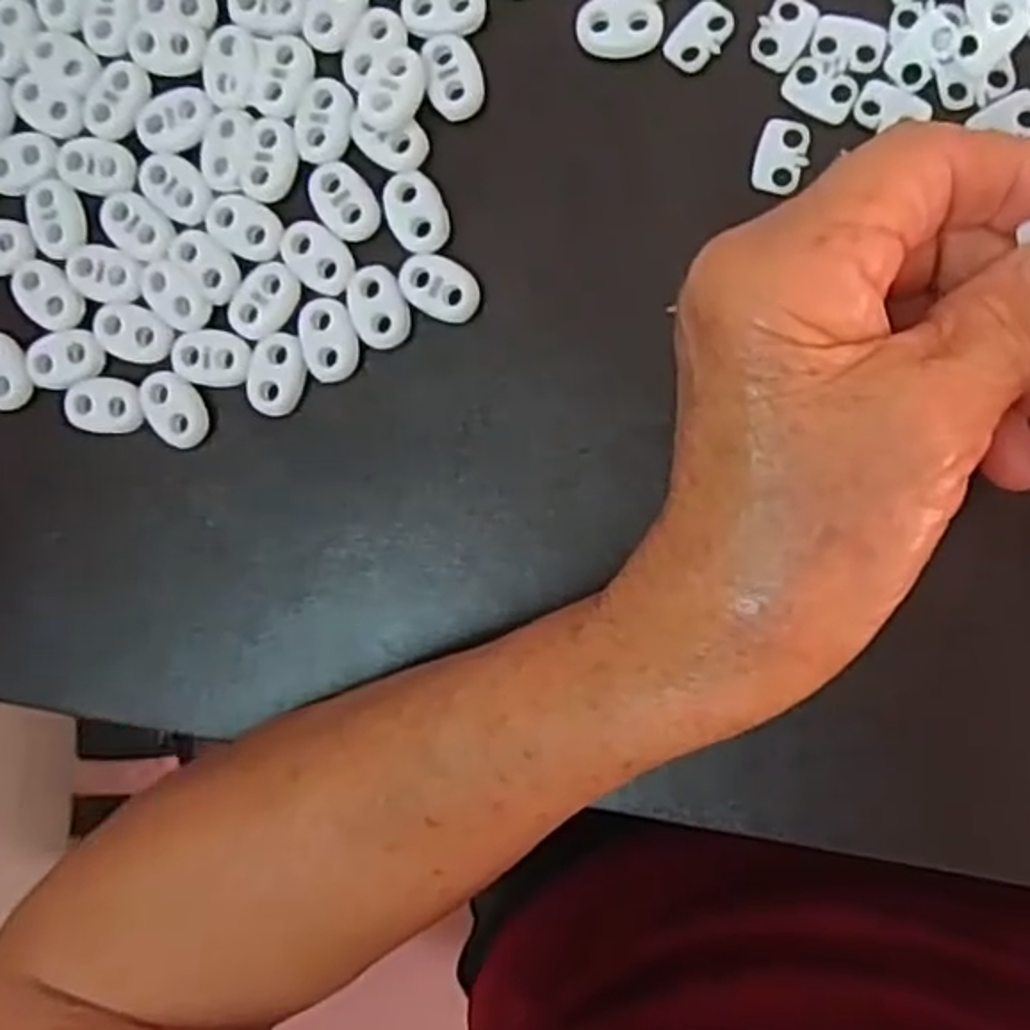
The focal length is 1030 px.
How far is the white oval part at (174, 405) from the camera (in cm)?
28.6
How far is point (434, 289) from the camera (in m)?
0.274
